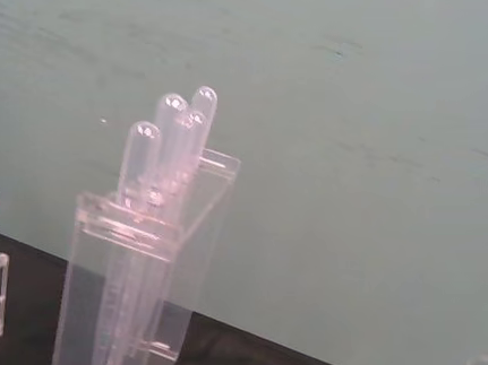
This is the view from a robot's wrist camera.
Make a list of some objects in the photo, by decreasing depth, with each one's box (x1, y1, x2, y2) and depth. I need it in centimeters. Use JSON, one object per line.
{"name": "clear plastic pipette", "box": [134, 110, 207, 345], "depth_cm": 21.2}
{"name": "clear plastic pipette", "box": [154, 94, 188, 192], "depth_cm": 19.7}

